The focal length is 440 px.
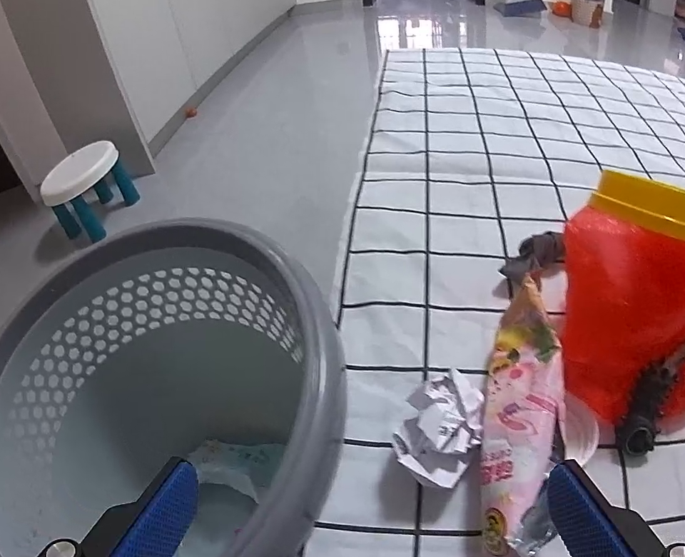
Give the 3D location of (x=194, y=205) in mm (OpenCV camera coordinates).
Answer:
(-406, -208, 1151)

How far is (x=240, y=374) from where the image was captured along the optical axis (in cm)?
36.6

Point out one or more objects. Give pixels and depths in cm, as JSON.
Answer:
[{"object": "grey cloth scrap", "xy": [538, 255], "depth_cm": 23.1}, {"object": "grey perforated basket", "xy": [145, 405], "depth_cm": 36.2}, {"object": "yellow lid", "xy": [663, 208], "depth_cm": 13.9}, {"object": "white stool", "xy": [88, 183], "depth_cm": 101.5}, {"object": "crumpled white paper", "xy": [442, 426], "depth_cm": 15.8}, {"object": "pink snack wrapper", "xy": [516, 433], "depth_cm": 14.6}]

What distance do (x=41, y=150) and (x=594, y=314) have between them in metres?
1.695

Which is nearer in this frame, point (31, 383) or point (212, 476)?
point (31, 383)

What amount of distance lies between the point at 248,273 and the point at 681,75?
257.6cm

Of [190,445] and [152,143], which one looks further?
[152,143]

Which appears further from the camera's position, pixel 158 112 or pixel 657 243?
pixel 158 112

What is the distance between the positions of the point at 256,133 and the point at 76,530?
4.313 ft

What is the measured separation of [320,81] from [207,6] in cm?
60.7

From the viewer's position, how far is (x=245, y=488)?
37.9 centimetres

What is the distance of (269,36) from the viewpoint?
2.293m

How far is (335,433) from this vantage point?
17.8cm

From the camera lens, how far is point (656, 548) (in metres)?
0.057

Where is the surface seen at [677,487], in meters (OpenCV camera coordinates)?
(0.153, 0.090, 0.139)

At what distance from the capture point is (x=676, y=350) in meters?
0.158

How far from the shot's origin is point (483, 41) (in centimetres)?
189.4

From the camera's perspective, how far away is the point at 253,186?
1.165 m
